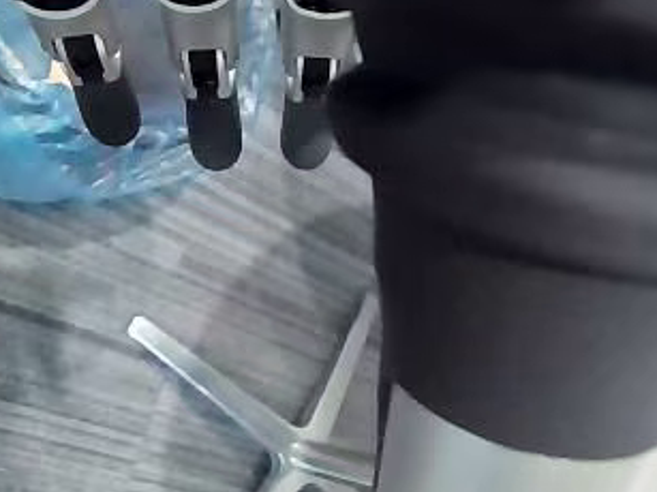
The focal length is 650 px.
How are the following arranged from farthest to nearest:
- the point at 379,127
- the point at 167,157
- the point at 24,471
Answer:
the point at 24,471
the point at 167,157
the point at 379,127

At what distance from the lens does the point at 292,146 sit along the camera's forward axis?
6.23 inches

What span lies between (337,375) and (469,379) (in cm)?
66.8

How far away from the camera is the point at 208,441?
2.189 feet

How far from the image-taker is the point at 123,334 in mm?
625

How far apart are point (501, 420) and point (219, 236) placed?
2.104 feet

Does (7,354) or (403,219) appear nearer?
(403,219)

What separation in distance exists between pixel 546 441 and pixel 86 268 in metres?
0.60

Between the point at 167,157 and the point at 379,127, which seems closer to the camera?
the point at 379,127

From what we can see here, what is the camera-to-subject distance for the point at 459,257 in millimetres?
61

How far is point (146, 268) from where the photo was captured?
0.64 m

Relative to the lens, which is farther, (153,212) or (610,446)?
(153,212)

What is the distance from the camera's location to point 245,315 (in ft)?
2.31

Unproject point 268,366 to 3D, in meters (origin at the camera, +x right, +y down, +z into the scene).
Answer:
(-0.067, 0.134, 0.715)

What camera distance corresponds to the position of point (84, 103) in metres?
0.16

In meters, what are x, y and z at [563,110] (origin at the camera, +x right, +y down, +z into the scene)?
(0.019, -0.011, 0.053)

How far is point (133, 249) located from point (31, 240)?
9.3 cm

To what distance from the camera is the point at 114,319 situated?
622 millimetres

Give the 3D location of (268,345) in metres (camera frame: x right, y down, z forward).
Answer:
(-0.067, 0.111, 0.717)

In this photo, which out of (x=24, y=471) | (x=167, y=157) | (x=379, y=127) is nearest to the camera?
(x=379, y=127)

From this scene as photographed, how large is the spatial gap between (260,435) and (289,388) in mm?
80

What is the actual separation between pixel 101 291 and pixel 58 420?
122 mm

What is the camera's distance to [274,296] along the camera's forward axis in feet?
2.38
